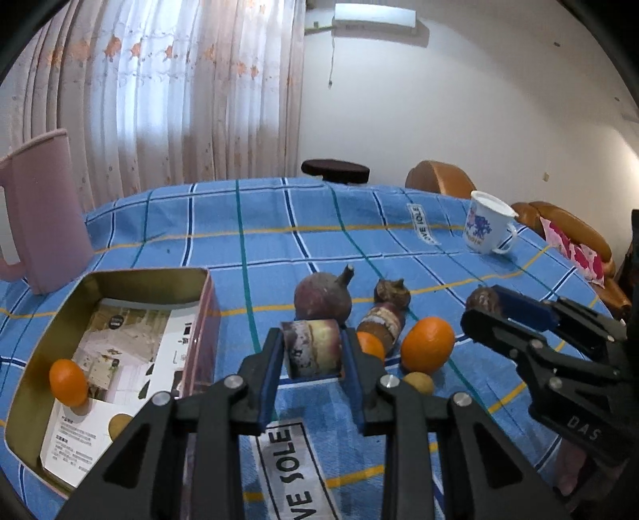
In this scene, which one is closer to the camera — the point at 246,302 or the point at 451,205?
the point at 246,302

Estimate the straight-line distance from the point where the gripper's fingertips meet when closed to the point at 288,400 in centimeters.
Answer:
5.7

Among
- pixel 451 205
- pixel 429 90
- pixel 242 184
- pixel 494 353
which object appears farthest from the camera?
pixel 429 90

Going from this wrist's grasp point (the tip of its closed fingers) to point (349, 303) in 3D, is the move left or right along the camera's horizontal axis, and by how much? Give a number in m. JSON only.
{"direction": "right", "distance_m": 0.030}

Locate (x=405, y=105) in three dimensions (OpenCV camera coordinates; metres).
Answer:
(0.916, -1.647, 1.855)

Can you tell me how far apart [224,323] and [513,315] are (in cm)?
22.9

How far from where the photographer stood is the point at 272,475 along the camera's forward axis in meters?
0.10

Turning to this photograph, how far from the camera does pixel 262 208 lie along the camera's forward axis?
14.10 inches

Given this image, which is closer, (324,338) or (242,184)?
(324,338)

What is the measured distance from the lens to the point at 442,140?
193.8 centimetres

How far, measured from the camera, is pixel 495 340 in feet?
0.31

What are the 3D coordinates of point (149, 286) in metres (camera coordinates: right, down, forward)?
(-0.153, 0.012, 0.192)

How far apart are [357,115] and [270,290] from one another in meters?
2.45

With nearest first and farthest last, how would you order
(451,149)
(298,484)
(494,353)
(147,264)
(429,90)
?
(298,484) → (494,353) → (147,264) → (429,90) → (451,149)

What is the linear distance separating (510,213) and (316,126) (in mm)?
2336

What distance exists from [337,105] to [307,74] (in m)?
0.46

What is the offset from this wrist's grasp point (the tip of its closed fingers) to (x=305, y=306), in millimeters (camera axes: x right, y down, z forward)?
(-6, -9, 60)

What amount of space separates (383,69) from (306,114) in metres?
0.94

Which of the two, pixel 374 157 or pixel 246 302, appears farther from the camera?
pixel 374 157

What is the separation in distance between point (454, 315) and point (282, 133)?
2.19 m

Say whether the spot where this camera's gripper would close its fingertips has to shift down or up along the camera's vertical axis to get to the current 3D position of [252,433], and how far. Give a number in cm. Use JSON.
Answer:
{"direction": "down", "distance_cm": 1.7}

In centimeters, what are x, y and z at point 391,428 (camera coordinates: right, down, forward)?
(2.4, 4.8, 6.2)

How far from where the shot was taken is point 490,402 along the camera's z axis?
0.14m

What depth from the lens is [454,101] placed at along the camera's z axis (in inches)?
65.62

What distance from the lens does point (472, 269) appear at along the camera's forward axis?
0.32 m

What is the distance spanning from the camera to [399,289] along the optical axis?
231 millimetres

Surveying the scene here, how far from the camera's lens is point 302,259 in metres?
0.30
